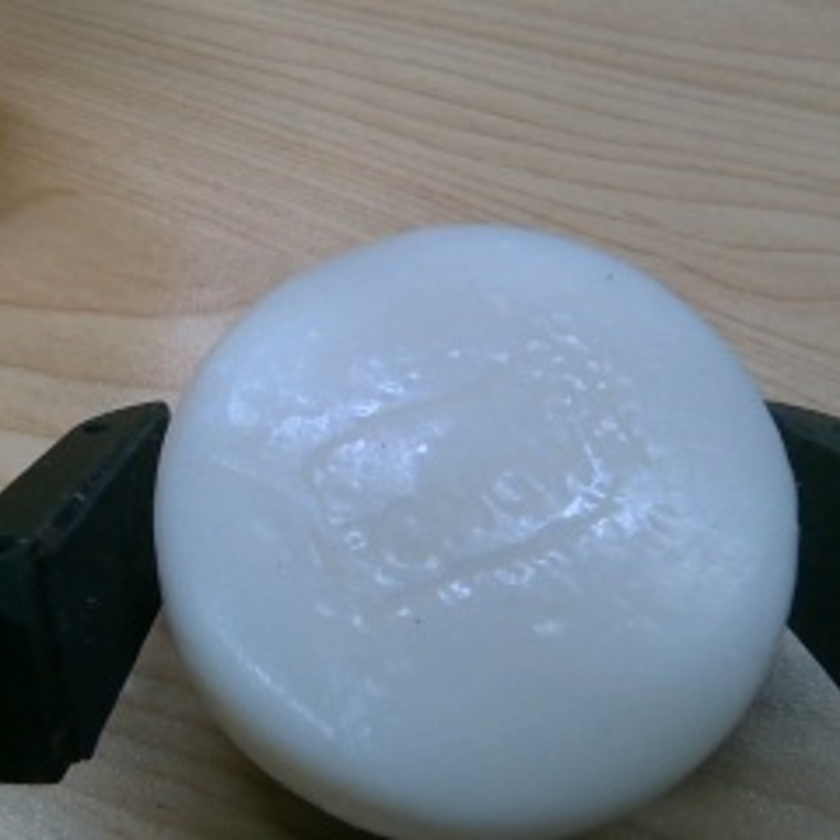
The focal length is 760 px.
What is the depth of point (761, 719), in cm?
9.7
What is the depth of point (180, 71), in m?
0.151
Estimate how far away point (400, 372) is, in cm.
7.7
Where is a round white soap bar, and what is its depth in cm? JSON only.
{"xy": [474, 523], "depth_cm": 7.0}
